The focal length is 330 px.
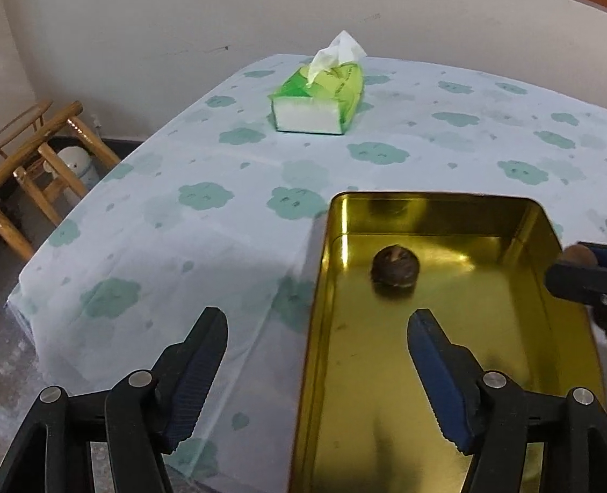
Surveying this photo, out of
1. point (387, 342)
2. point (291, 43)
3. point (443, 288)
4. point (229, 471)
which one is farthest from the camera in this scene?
point (291, 43)

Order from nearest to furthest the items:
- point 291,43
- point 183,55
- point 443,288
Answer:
point 443,288
point 291,43
point 183,55

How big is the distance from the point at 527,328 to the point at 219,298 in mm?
241

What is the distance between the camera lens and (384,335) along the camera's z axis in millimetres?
219

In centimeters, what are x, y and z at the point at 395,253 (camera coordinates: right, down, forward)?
(6.7, 0.6, 23.5)

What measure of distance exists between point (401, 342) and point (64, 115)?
0.851 metres

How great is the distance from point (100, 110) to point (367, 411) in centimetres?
195.5

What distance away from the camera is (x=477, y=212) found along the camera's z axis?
240mm

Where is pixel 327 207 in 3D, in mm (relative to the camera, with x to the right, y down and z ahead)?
(23, -37, 312)

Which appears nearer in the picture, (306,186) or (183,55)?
(306,186)

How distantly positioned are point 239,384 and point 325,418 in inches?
2.45

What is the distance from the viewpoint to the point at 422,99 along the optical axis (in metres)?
0.451

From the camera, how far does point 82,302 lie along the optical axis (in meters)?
0.266

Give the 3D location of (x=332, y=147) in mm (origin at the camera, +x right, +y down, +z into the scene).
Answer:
(34, -118, 381)

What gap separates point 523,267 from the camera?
23.5 centimetres

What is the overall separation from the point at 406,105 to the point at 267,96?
229 mm

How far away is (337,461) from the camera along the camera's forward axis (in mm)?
167

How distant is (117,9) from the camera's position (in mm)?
952

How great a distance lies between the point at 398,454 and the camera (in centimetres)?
16.4

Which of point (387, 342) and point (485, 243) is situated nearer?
point (387, 342)

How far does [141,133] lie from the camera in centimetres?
146.7

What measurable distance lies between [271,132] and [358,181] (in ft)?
0.526

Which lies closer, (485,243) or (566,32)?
(485,243)
